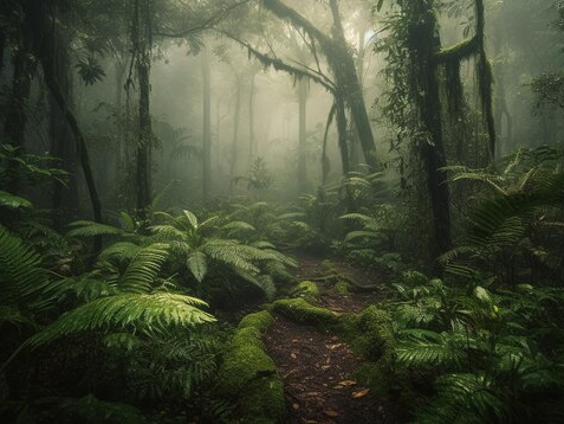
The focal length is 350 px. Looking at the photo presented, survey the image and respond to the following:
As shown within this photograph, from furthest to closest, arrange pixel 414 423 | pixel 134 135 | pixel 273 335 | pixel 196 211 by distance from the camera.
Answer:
pixel 196 211
pixel 134 135
pixel 273 335
pixel 414 423

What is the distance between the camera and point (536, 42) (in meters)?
21.2

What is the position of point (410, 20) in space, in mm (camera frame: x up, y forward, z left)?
(3036, 5522, -2048)

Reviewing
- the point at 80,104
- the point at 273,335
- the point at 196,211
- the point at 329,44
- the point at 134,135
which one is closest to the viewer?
the point at 273,335

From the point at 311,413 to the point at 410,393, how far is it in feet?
2.76

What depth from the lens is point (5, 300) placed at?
2812mm

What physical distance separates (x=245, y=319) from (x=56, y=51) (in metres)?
5.77

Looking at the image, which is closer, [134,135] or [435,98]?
[435,98]

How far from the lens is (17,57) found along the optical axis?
5.94m

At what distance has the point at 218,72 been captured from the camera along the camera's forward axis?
33.4 metres

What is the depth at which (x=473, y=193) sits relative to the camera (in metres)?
5.99

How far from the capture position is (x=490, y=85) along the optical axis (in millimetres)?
5722

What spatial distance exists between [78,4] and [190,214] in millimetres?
5065

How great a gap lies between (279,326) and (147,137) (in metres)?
4.29

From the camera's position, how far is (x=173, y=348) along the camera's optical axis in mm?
3177

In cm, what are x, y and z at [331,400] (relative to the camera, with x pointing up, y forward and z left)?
(-170, 313, -45)

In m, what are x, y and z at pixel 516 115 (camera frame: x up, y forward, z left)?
(8.12, 29.38, -19.73)

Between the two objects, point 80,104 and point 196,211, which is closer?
point 196,211

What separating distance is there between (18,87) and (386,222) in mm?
7785

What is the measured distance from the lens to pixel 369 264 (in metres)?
7.76

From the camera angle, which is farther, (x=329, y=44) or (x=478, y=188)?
(x=329, y=44)

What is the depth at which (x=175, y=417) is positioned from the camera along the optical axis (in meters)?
2.69

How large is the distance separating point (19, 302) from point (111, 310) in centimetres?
137
